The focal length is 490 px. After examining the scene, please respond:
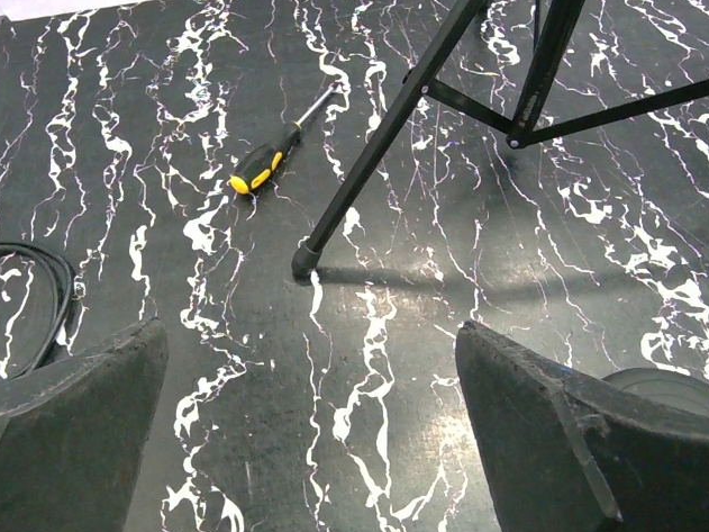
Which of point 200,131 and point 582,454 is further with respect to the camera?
point 200,131

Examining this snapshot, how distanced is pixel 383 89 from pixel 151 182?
236 mm

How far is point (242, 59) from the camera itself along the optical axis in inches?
19.83

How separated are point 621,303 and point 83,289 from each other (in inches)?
16.01

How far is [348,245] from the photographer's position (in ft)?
1.270

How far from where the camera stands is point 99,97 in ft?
1.581

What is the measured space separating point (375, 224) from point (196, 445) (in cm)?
21.2

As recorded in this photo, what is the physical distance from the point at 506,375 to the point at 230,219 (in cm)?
32.6

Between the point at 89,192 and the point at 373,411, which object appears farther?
the point at 89,192

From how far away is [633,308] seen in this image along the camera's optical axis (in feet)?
1.167

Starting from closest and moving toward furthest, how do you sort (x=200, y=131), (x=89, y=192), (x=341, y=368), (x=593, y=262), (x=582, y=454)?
1. (x=582, y=454)
2. (x=341, y=368)
3. (x=593, y=262)
4. (x=89, y=192)
5. (x=200, y=131)

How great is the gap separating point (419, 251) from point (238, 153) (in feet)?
0.621

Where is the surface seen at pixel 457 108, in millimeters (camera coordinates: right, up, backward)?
(71, 109, -344)

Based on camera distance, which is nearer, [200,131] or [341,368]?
[341,368]

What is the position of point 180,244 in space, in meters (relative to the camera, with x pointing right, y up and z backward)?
(-0.144, 0.018, -0.391)

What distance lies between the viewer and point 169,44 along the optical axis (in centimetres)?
52.1

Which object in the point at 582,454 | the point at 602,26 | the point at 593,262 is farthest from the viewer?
the point at 602,26

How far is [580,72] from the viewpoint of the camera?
47.6 cm

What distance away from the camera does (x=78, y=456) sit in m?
0.090

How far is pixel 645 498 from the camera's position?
67mm

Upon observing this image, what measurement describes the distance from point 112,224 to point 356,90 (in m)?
0.259

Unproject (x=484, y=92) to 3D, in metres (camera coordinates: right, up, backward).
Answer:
(0.122, 0.163, -0.467)

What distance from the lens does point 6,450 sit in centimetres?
6.9
